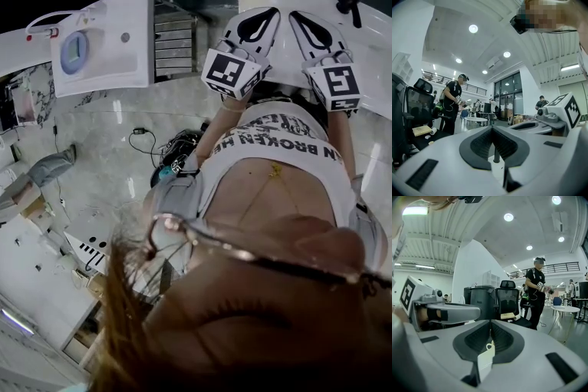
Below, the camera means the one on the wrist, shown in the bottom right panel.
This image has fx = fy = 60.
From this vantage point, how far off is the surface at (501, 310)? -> 111.0 centimeters
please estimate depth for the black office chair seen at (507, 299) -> 115.7 centimeters
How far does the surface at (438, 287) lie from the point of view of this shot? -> 311.5 centimeters
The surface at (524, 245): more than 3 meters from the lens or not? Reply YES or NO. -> YES
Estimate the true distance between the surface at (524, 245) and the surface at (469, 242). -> 513.9 centimeters
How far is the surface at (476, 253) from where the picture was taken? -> 235.8 centimeters
